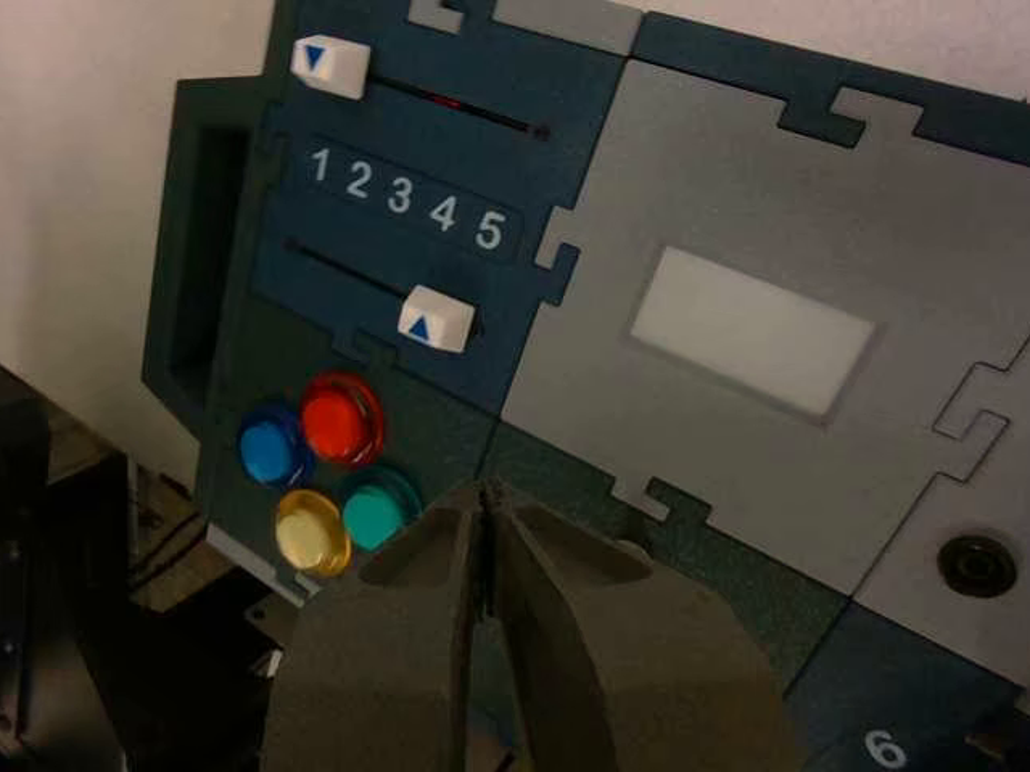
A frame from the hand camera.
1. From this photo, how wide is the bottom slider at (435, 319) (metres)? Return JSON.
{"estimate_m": 0.020}
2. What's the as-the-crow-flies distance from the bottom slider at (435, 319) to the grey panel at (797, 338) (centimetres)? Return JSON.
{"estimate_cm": 8.8}
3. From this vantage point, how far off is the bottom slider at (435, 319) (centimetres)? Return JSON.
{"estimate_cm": 18.3}
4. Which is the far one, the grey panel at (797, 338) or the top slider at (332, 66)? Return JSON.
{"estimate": "top slider"}
